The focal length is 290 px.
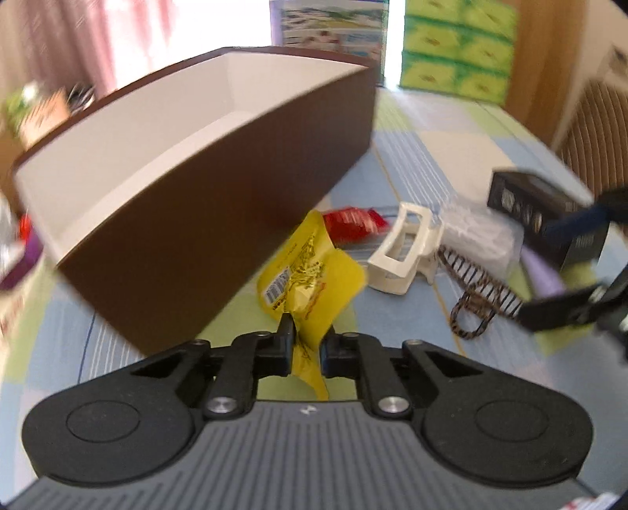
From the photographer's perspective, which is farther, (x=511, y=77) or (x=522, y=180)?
(x=511, y=77)

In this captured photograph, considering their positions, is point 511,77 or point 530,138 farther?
point 511,77

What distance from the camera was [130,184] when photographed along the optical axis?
310mm

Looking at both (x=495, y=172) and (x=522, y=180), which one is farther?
(x=495, y=172)

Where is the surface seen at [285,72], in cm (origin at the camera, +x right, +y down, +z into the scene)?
(-3.0, -23.4, 33.7)

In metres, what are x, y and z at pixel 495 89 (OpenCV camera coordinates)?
(0.412, -0.351, 0.475)

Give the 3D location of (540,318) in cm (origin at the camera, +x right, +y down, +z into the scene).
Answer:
(11.4, 3.4, 10.7)

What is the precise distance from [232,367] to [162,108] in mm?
366

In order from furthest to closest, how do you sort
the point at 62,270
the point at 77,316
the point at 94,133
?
1. the point at 94,133
2. the point at 77,316
3. the point at 62,270

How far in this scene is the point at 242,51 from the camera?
1.128 feet

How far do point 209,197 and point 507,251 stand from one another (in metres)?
0.233

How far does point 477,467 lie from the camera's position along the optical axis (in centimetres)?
3.5

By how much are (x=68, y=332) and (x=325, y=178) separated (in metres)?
0.277

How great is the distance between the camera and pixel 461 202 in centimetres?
25.2

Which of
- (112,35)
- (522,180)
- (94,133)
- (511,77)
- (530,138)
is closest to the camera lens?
(522,180)

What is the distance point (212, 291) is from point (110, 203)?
0.217 m

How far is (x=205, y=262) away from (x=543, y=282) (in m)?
0.261

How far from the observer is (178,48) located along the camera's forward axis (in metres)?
1.038

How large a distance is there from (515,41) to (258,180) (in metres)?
0.830

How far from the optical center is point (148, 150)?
32.9cm

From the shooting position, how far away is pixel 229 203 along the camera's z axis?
16.4 cm

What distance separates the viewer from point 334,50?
43.6 centimetres

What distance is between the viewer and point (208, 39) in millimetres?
1125
